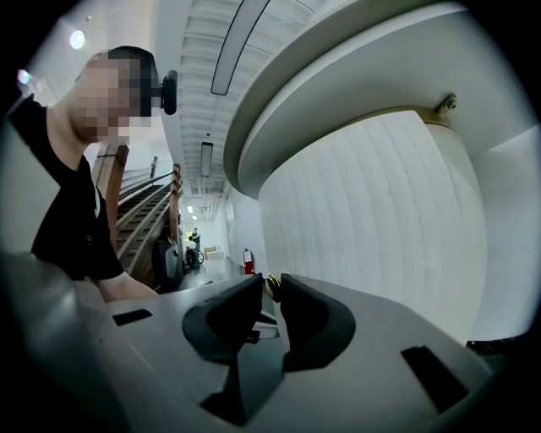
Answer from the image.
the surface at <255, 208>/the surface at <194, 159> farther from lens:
the surface at <194, 159>
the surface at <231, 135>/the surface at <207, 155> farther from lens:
the surface at <207, 155>
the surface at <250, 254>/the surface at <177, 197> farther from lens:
the surface at <177, 197>
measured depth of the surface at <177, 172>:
2.39 metres
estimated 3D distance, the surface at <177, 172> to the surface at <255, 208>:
2.17 metres
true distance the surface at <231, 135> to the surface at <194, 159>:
3.39 metres
